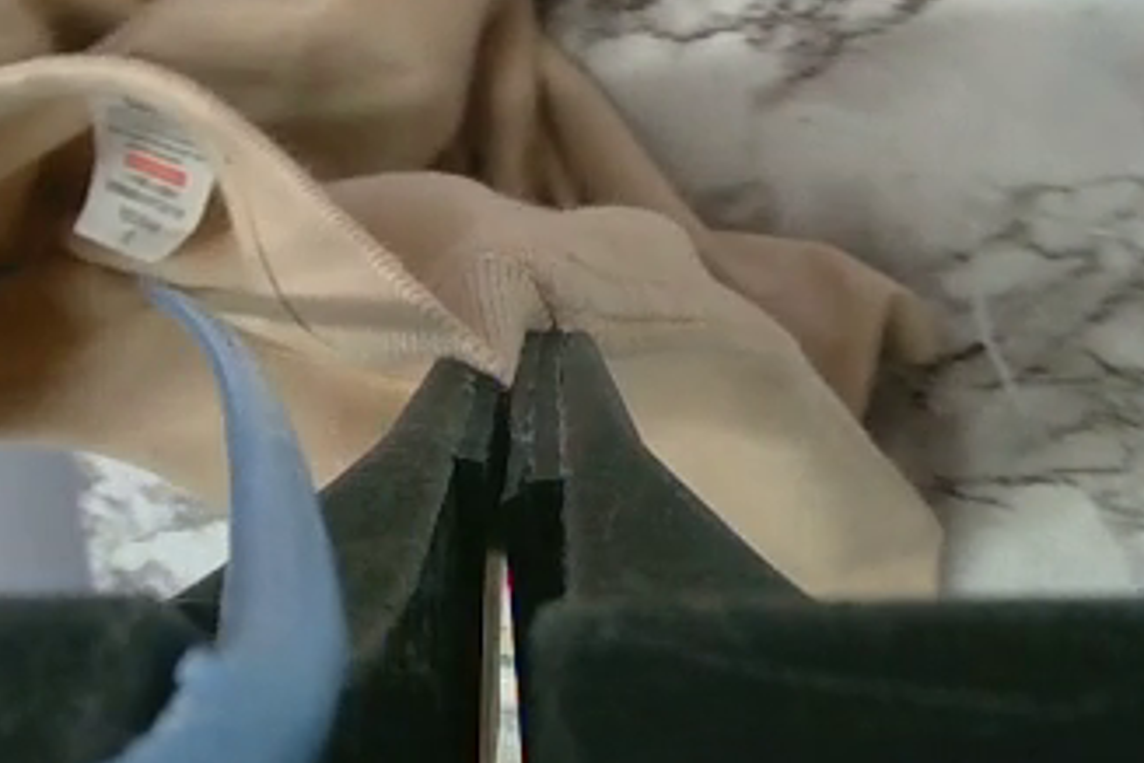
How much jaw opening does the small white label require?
Approximately 1.8 cm.
